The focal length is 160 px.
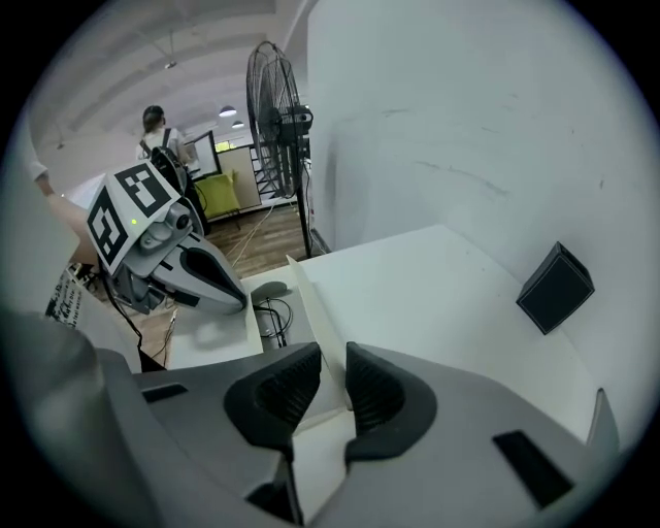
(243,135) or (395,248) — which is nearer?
(395,248)

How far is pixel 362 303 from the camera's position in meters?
0.206

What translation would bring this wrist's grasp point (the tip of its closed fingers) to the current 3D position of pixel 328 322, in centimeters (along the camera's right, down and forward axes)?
(0.3, 2.2, 8.0)

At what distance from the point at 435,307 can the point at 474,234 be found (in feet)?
0.884

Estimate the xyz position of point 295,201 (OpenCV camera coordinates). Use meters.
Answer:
(-0.668, -1.127, 2.749)

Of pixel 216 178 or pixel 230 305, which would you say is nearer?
pixel 230 305

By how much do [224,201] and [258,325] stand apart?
7.654 ft

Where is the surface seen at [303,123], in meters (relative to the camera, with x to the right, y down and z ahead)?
(-0.147, -0.736, 0.658)

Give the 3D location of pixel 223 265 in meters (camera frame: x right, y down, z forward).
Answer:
(-0.142, 0.004, 0.181)

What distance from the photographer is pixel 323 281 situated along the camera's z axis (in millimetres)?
237

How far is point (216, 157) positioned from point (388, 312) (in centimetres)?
218.7

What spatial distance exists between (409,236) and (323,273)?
221mm

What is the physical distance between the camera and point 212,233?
2.152m

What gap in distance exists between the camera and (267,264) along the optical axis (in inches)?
61.84

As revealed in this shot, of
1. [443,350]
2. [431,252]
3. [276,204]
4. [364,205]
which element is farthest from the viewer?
[276,204]

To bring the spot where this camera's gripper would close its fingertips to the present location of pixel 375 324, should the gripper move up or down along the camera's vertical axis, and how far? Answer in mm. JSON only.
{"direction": "down", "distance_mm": 24}

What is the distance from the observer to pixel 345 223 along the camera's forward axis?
1033 mm

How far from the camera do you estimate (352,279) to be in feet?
0.782

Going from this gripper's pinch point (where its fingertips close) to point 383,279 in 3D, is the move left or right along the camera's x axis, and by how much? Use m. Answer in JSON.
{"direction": "right", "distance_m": 0.088}

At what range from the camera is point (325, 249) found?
1.681 m

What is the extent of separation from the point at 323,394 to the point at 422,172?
564 millimetres

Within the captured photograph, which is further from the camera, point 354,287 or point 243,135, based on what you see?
point 243,135

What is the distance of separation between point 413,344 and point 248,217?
2.899 m

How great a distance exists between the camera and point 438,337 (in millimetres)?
164

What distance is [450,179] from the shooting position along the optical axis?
0.325 metres

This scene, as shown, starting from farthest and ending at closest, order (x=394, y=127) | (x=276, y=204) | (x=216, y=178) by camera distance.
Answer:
(x=276, y=204) > (x=216, y=178) > (x=394, y=127)

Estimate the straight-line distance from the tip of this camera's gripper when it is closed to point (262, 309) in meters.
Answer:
0.118
